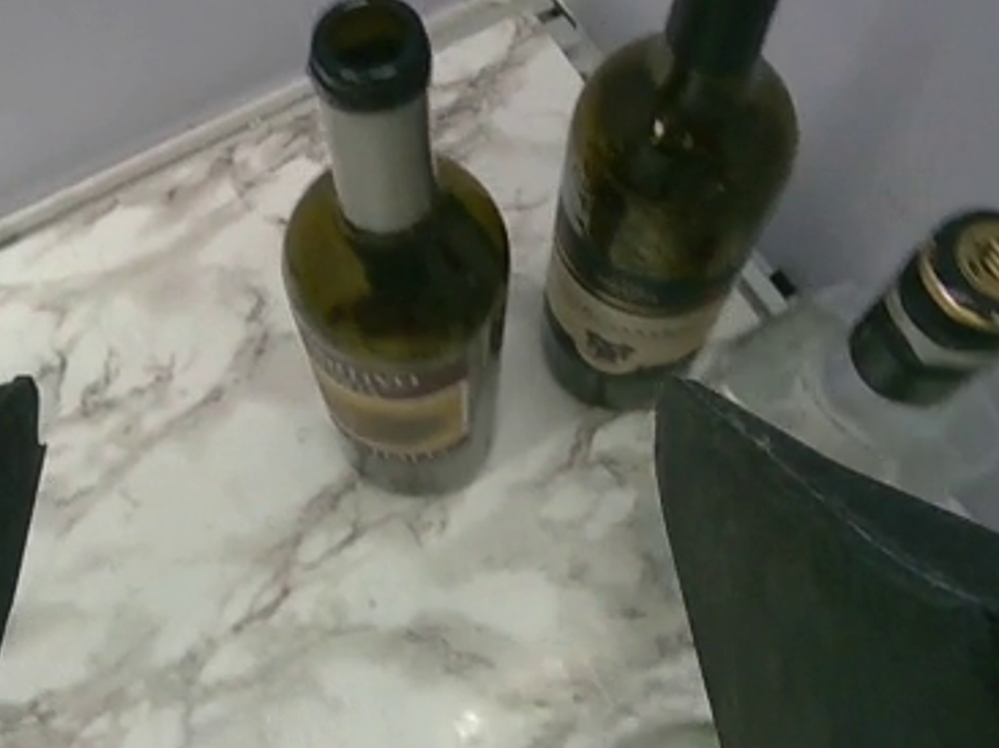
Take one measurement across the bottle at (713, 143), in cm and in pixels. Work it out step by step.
Actual size ≈ 7.0 cm
Opposite edges: (588, 80), (785, 179)
Apparent size = √((785 − 588)² + (179 − 80)²) = 220 px
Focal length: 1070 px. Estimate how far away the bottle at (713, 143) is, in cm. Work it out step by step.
Distance from the camera = focal length × actual size ÷ apparent size = 1070 × 7.0 ÷ 220 = 34.0 cm
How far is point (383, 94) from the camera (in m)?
0.245
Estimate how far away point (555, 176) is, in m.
0.565
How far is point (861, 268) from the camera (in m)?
0.511
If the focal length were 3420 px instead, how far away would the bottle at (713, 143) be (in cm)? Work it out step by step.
Distance from the camera = focal length × actual size ÷ apparent size = 3420 × 7.0 ÷ 220 = 108.8 cm
